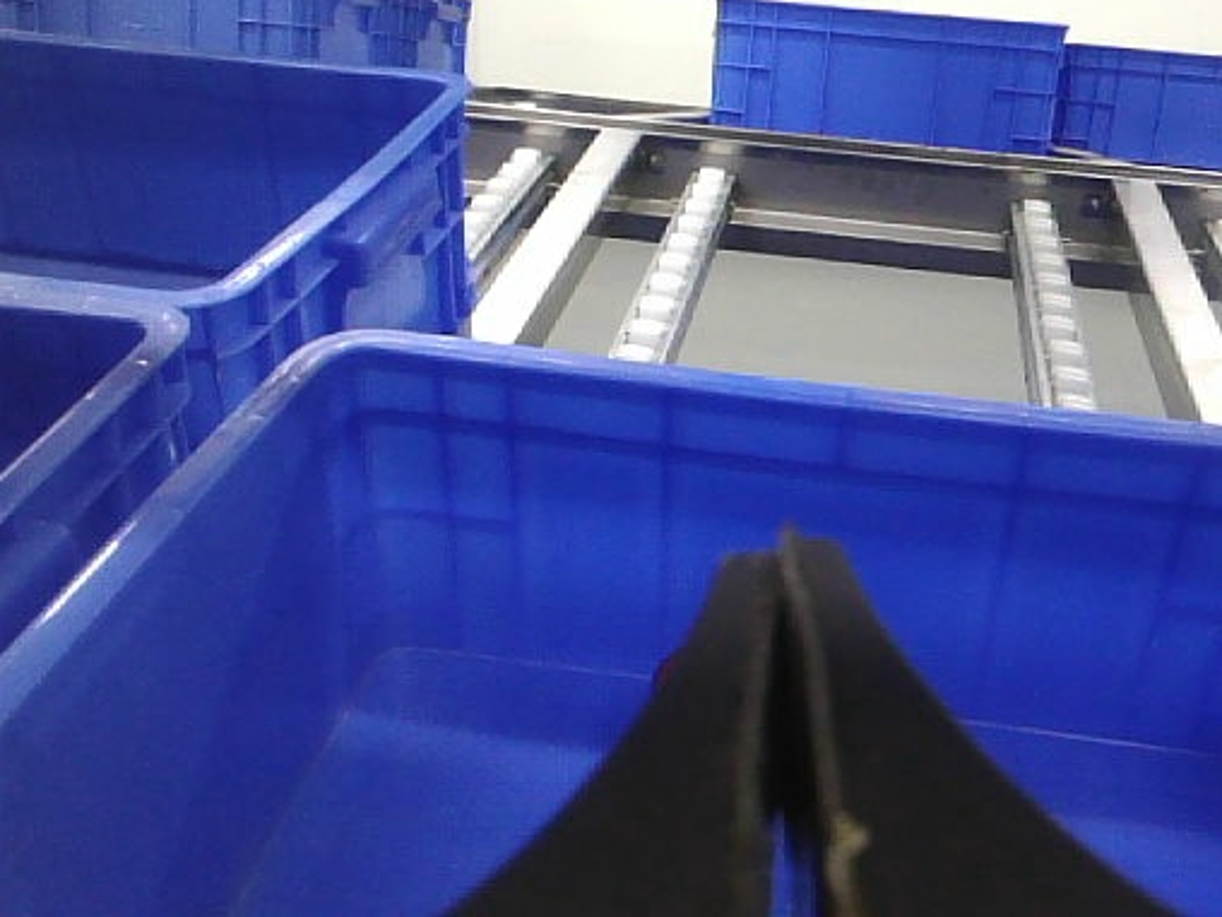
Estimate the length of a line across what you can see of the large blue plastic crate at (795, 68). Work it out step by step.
True span ≈ 39.6 cm
Edge pixels: (716, 62), (1054, 90)
Apparent span = √((1054 - 716)² + (90 - 62)²) = 339 px
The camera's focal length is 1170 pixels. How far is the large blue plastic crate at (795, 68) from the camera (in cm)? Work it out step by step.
Depth = focal length · true span / apparent span = 1170 · 39.6 / 339 = 136.7 cm
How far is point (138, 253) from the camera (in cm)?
82.3
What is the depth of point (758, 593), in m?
0.102
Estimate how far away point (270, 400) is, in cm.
42.7
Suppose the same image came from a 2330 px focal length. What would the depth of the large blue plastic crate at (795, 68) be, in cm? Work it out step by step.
Depth = focal length · true span / apparent span = 2330 · 39.6 / 339 = 272.2 cm
